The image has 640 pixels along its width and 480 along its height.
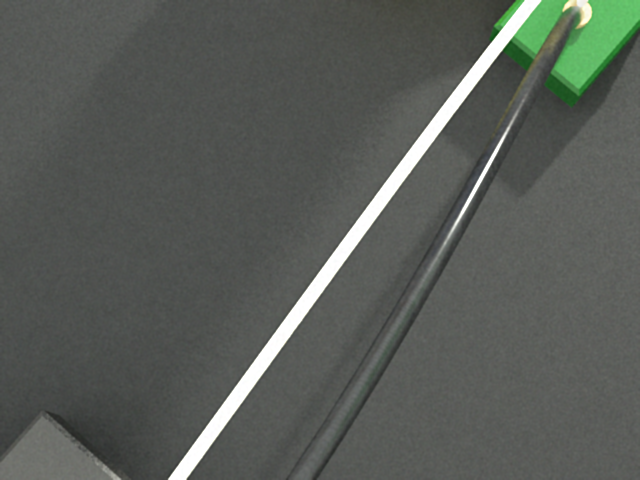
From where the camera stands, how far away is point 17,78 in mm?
756

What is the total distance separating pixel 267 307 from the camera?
2.420 feet

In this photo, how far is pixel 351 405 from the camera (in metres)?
0.544

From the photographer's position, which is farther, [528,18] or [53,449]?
[528,18]

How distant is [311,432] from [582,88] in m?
0.202

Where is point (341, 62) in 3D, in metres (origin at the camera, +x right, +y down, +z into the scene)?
(0.010, -0.085, 0.757)

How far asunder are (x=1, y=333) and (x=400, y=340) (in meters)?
0.251

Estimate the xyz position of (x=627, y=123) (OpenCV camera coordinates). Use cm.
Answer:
(14.6, -5.5, 75.2)

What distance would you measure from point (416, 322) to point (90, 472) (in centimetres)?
16.7

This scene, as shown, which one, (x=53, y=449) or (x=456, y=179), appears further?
(x=456, y=179)

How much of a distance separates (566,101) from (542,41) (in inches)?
1.34

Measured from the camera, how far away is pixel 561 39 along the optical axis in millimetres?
675

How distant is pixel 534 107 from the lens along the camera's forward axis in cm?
75.3

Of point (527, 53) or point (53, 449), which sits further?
point (527, 53)

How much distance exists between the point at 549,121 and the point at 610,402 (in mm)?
136

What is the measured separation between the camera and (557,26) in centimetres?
68.4

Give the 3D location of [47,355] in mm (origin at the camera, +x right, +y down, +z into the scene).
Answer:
(-127, 54, 734)

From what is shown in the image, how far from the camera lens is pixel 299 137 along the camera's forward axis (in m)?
0.751

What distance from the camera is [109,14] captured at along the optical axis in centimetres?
76.1

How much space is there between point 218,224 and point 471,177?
0.178 meters

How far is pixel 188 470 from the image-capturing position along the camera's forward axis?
54.0cm
